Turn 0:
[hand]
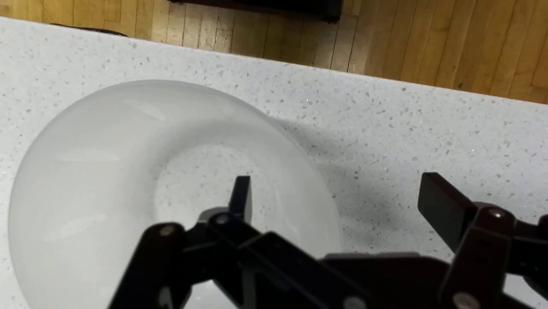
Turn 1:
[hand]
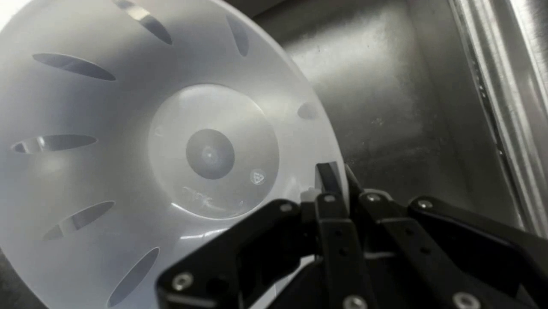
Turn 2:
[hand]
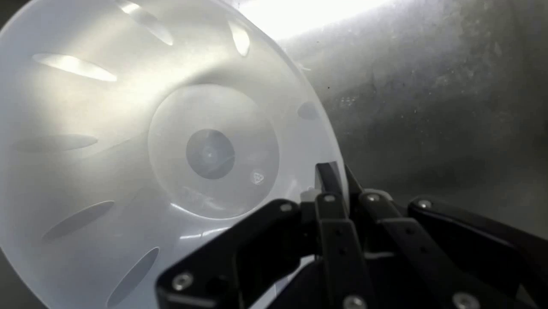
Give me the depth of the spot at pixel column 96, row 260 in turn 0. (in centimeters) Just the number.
22.3
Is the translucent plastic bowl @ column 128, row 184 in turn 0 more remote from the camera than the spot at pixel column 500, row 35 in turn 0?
No.
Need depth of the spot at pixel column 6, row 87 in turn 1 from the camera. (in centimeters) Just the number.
14.9
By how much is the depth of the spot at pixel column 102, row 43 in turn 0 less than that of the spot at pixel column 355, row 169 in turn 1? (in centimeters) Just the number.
8.2
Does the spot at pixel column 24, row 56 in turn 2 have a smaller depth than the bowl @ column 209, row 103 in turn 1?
Yes.
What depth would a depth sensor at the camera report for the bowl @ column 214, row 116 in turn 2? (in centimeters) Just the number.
21.2
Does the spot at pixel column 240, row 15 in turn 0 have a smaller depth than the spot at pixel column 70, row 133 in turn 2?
No.
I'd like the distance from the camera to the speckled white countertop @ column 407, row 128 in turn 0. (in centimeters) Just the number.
25.1
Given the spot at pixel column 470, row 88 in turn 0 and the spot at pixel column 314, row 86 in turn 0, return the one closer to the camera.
spot at pixel column 314, row 86 in turn 0
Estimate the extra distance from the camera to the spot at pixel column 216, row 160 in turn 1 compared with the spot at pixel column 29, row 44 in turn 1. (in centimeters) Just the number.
8.0
